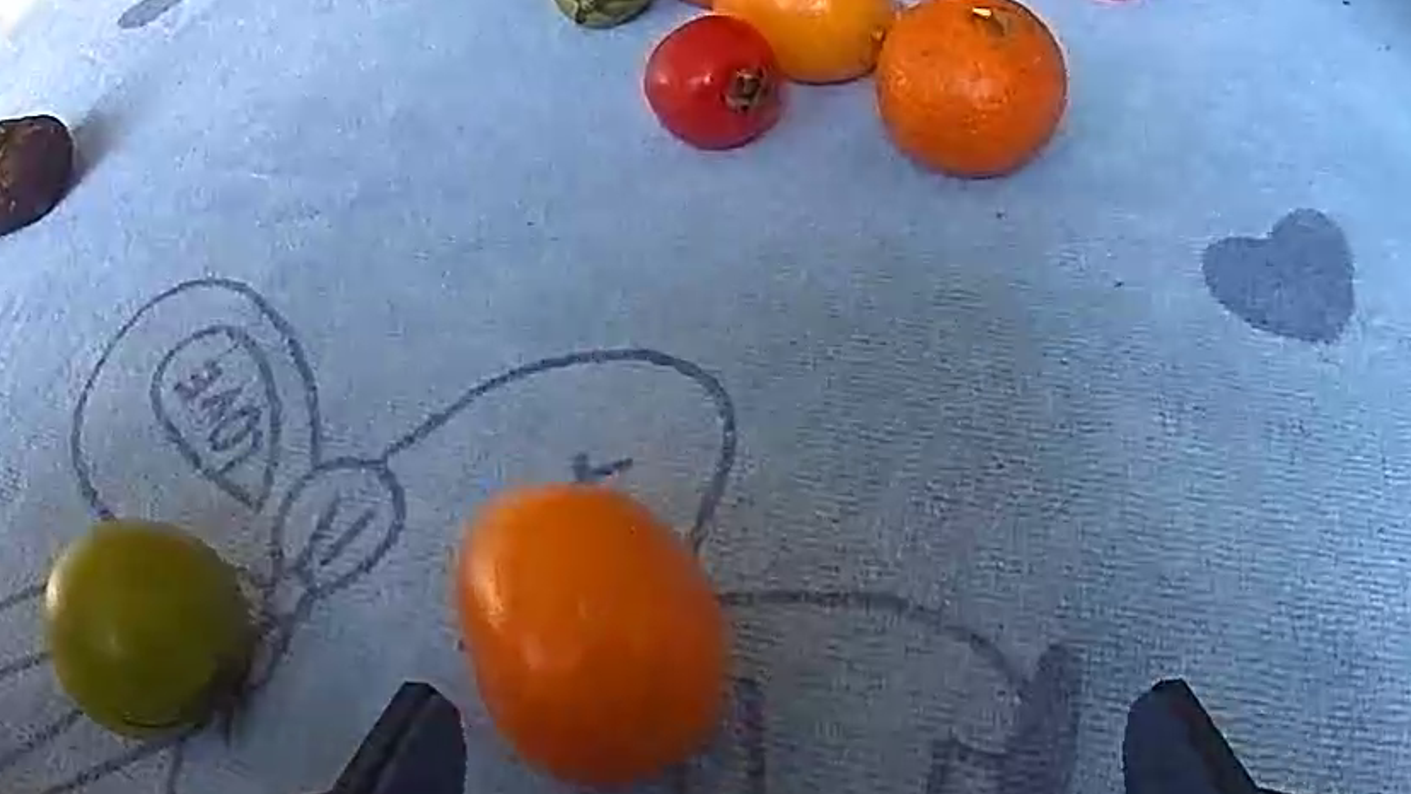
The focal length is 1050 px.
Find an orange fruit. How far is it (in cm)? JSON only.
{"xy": [594, 632], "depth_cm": 12.0}
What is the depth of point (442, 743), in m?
0.104
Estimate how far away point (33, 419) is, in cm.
19.5
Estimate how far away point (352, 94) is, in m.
0.254
